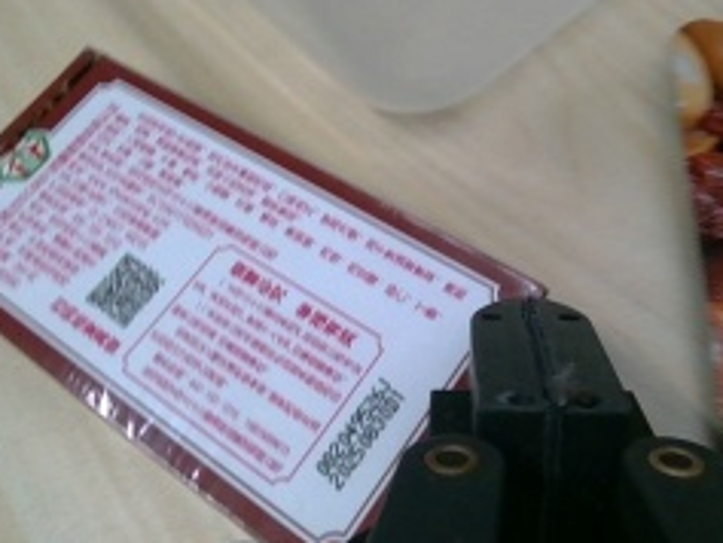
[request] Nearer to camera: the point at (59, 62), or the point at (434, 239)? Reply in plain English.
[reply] The closer one is the point at (434, 239).
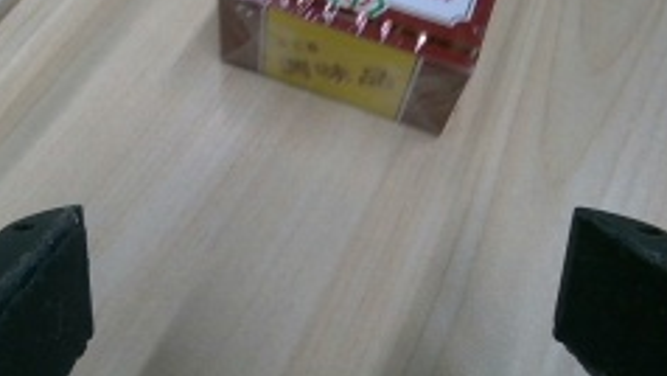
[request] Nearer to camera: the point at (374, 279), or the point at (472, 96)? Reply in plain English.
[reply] The closer one is the point at (374, 279).
